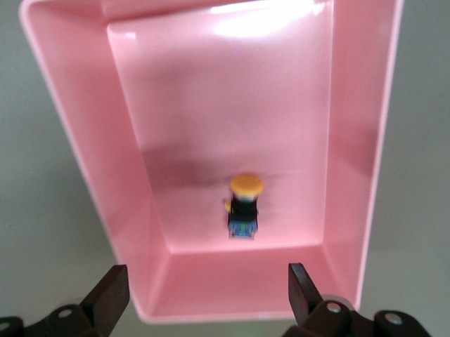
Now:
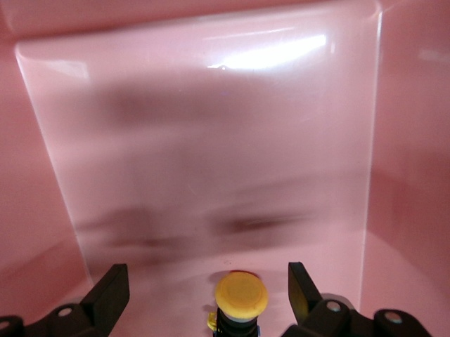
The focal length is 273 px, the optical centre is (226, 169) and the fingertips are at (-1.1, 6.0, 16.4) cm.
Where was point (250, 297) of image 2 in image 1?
[252, 185]
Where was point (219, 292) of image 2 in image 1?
[232, 183]
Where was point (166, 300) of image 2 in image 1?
[198, 196]
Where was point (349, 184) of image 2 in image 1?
[316, 111]
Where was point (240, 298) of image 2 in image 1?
[246, 185]
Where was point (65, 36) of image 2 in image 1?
[139, 19]
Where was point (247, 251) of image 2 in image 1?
[251, 160]
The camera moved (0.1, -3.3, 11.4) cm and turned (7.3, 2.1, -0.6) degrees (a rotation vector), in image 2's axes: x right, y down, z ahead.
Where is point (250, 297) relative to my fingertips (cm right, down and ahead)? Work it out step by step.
Same point in image 1: (252, 185)
Lens distortion: small
With the camera's turn undone = (252, 185) rotated by (-7.3, -2.1, 0.6) degrees = (242, 220)
Shift in y = 220 - 297 = -77 px
Pixels from centre = 220 - 169 = 51 px
Depth = (focal length * move down - pixels from centre * move ahead) / shift = (273 * (-3.3) - 51 * 11.4) / (-77) = (-900.9 - 581.4) / (-77) = -1482.3 / (-77) = 19.3 cm
Right of the camera = (x - centre x) * depth / focal length = (250 - 226) * 19.3 / 273 = 1.7 cm
Down from the camera = (y - centre y) * depth / focal length = (297 - 169) * 19.3 / 273 = 9.0 cm
From the fingertips = (right, down, depth) - fingertips = (1.7, 9.0, 19.3) - (-1.1, 6.0, 16.4) = (2.8, 3.0, 2.9) cm
If I closed now, would that point be between the fingertips? no
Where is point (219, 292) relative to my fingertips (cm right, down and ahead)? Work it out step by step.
Same point in image 1: (232, 183)
Lens distortion: small
With the camera's turn undone = (232, 183) rotated by (-7.3, -2.1, 0.6) degrees = (222, 218)
Shift in y = 218 - 292 = -74 px
Pixels from centre = 218 - 169 = 49 px
Depth = (focal length * move down - pixels from centre * move ahead) / shift = (273 * (-3.3) - 49 * 11.4) / (-74) = (-900.9 - 558.6) / (-74) = -1459.5 / (-74) = 19.7 cm
Right of the camera = (x - centre x) * depth / focal length = (219 - 226) * 19.7 / 273 = -0.5 cm
Down from the camera = (y - centre y) * depth / focal length = (292 - 169) * 19.7 / 273 = 8.9 cm
From the fingertips = (right, down, depth) - fingertips = (-0.5, 8.9, 19.7) - (-1.1, 6.0, 16.4) = (0.6, 2.9, 3.3) cm
If I closed now, would that point be between the fingertips? no
